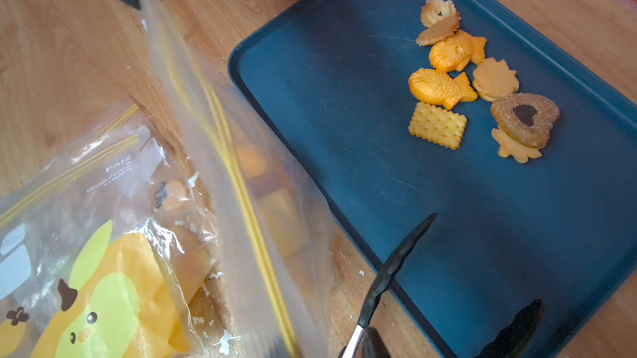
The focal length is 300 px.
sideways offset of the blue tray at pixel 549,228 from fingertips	Right by 18.5 centimeters.
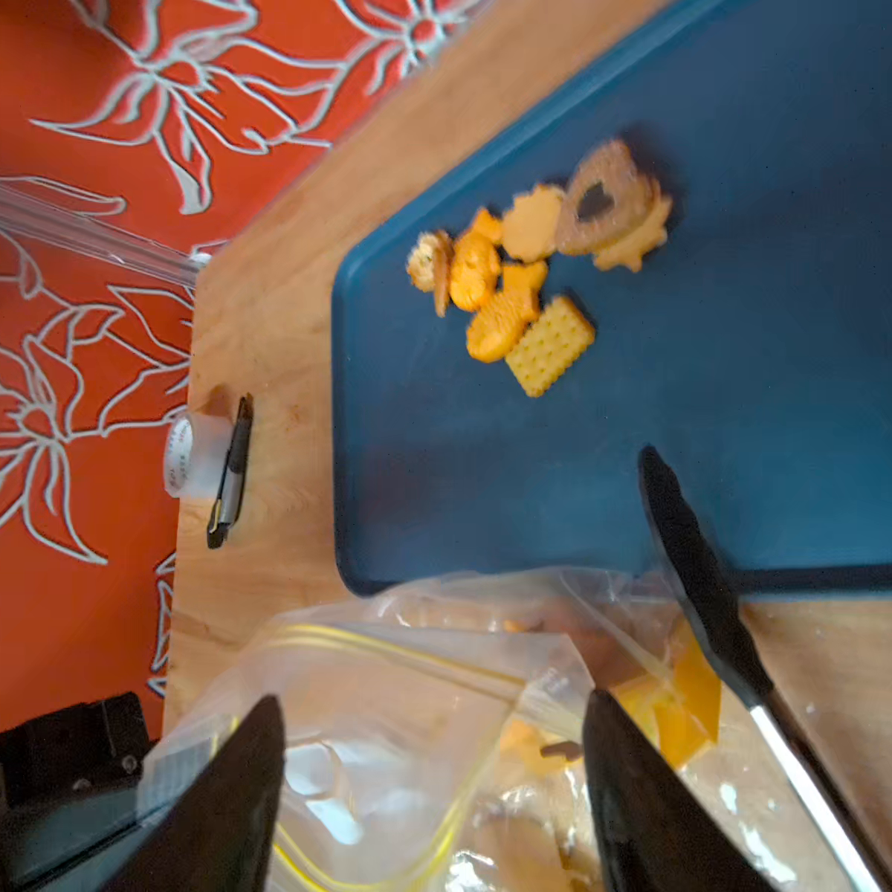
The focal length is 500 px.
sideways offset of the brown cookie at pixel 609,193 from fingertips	Right by 8.3 centimeters.
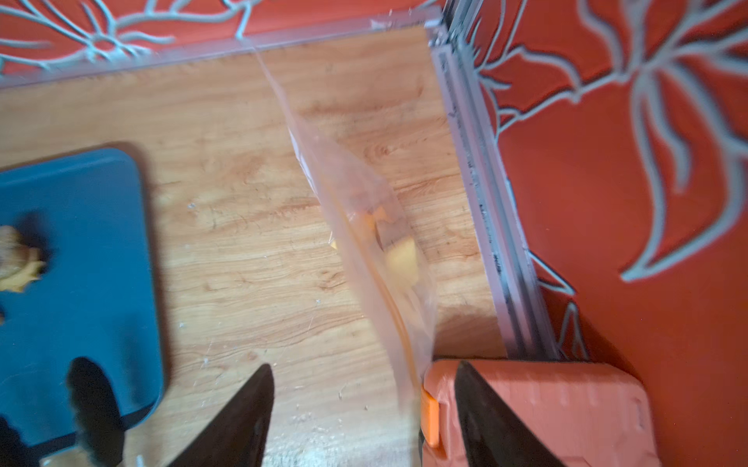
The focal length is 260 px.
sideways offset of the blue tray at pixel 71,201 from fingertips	Left by 32.9 centimeters.
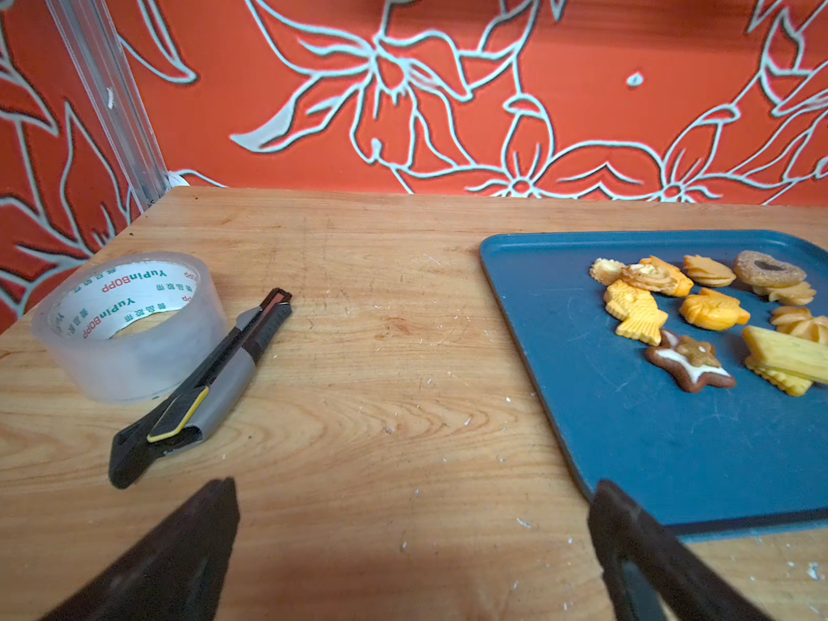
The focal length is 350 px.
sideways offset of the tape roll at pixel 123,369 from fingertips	Left by 16.5 centimeters.
